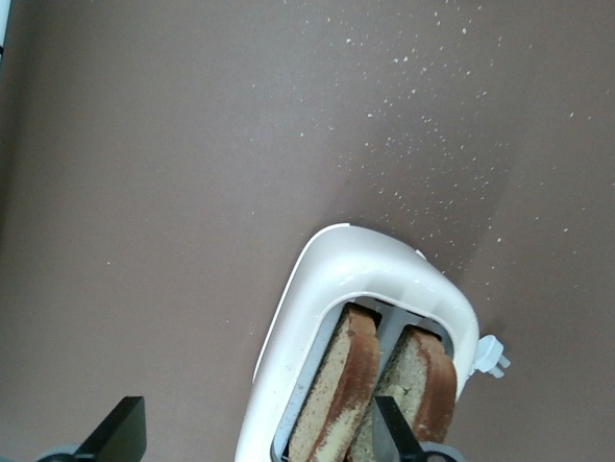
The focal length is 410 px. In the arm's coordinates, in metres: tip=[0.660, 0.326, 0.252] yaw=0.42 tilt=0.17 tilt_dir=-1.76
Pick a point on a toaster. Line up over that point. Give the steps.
Toaster: at (367, 265)
Spot straight below the gripper: (288, 297)
Gap right in the image: about 0.054 m
Gap up in the image: about 0.032 m
Image right, in the arm's axes = (cos(yaw), sin(yaw)) = (cos(0.42), sin(0.42)) = (0.913, 0.408)
Image up, in the arm's axes = (-sin(yaw), cos(yaw)) = (-0.408, 0.913)
Move = gap right * image right + gap up * image up = 0.054 * (0.913, 0.408) + 0.032 * (-0.408, 0.913) = (0.036, 0.051) m
Goal = tip + move = (0.660, 0.326) + (0.036, 0.051) = (0.696, 0.377) m
Length of the move = sqrt(0.036^2 + 0.051^2) = 0.062 m
Already lined up (within 0.02 m)? 0.062 >= 0.02, so no
